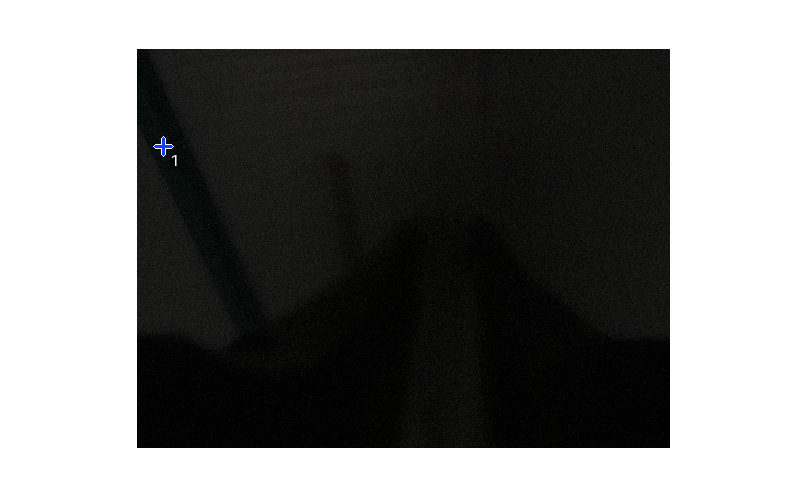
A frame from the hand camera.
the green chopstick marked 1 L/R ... Left.
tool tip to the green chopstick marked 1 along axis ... 13 millimetres.
